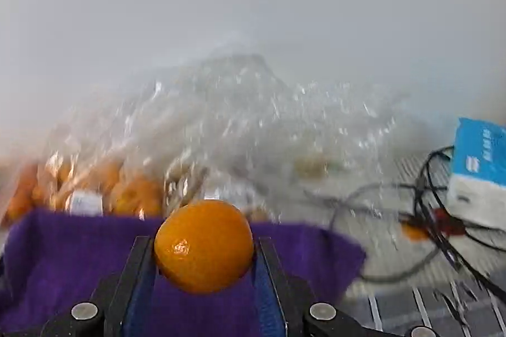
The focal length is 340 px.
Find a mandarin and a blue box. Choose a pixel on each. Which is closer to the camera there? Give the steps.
Mandarin: pixel (203, 246), depth ≈ 10.4 cm
Blue box: pixel (482, 174), depth ≈ 27.7 cm
Depths: 10.4 < 27.7
Closer to the camera: mandarin
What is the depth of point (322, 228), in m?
0.309
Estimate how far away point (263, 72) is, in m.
0.384
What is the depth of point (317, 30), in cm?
36.1
